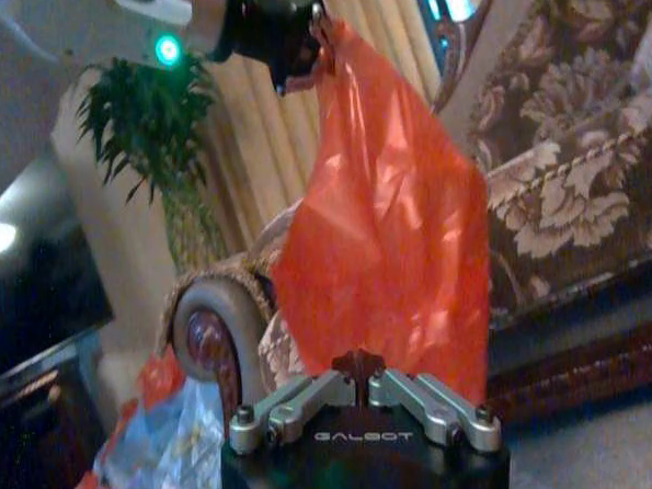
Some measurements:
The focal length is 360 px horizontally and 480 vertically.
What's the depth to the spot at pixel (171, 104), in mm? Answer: roughly 1949 mm
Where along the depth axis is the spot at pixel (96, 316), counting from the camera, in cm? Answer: roughly 215.9 cm
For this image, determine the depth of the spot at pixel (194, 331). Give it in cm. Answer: roughly 106.2 cm
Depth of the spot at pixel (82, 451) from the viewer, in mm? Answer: roughly 2018 mm
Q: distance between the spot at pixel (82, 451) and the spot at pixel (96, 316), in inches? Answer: roughly 22.4 in
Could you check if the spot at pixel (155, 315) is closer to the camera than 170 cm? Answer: no
